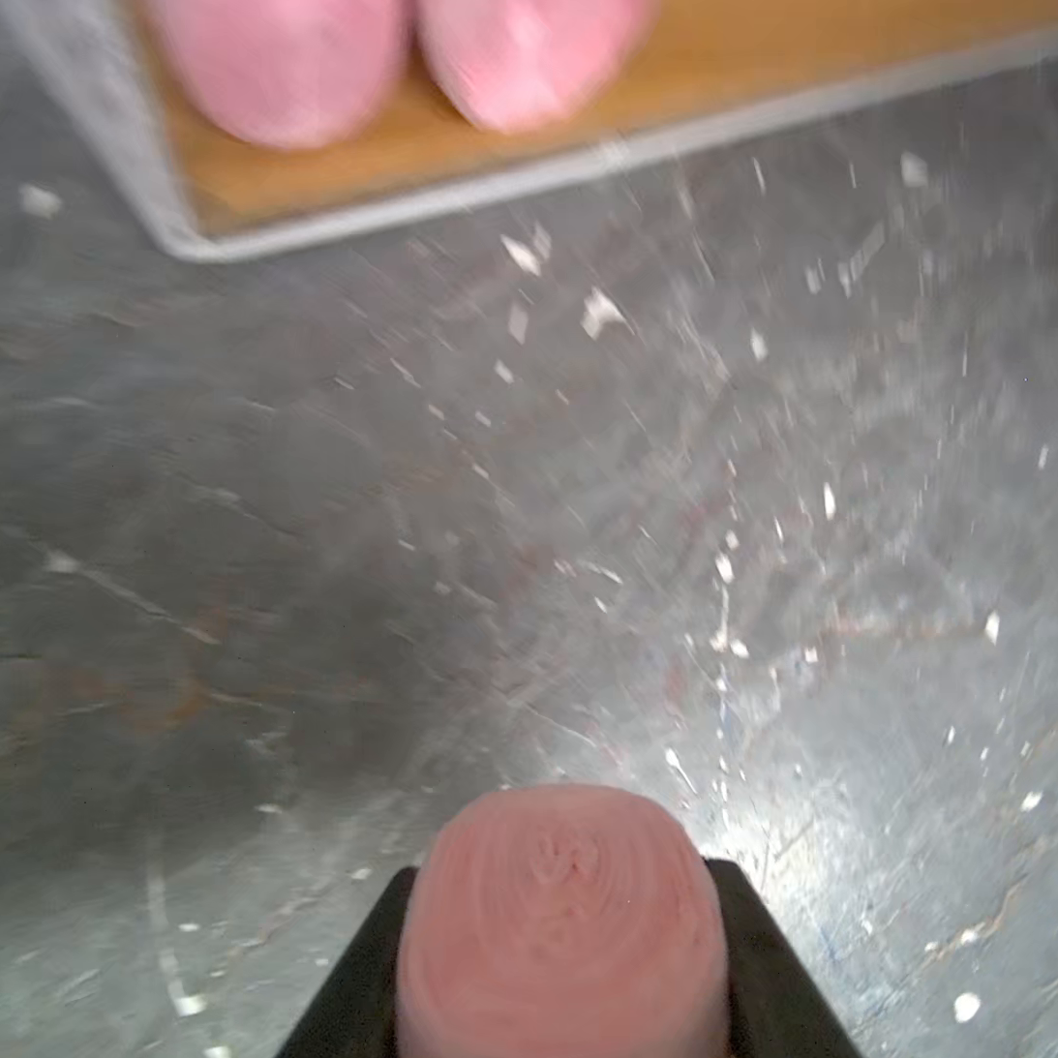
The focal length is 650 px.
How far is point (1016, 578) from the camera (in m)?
0.19
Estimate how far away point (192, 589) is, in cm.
14.7
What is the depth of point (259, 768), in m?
0.15
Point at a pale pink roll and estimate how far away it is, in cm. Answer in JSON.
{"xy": [287, 61], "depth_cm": 12.6}
